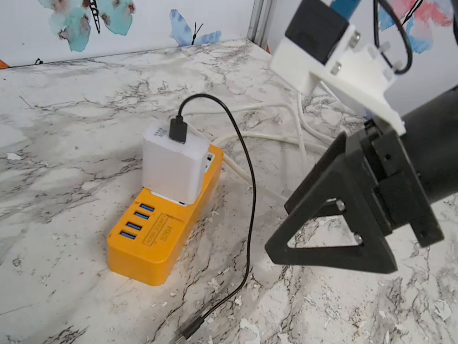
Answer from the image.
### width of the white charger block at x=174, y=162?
5.3 centimeters

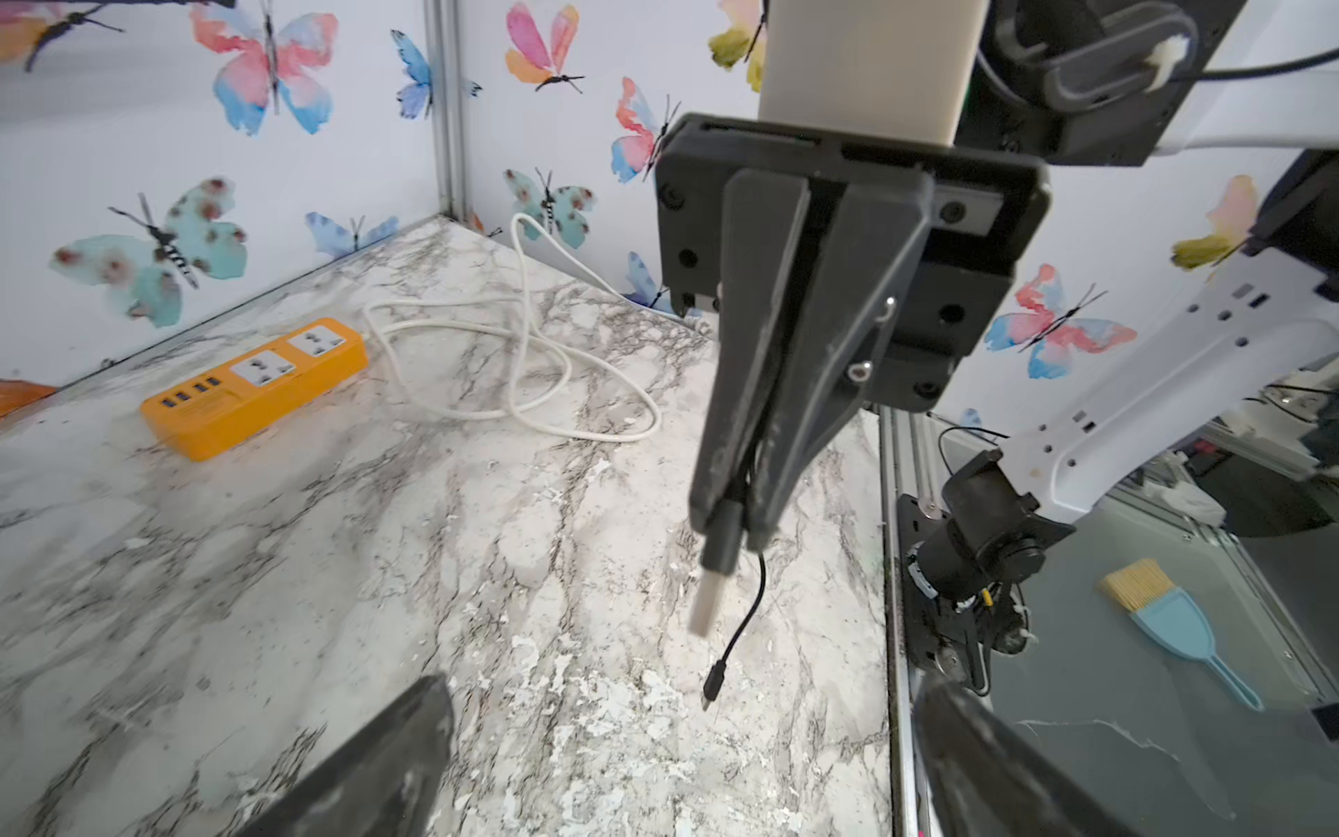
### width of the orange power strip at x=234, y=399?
6.1 centimeters

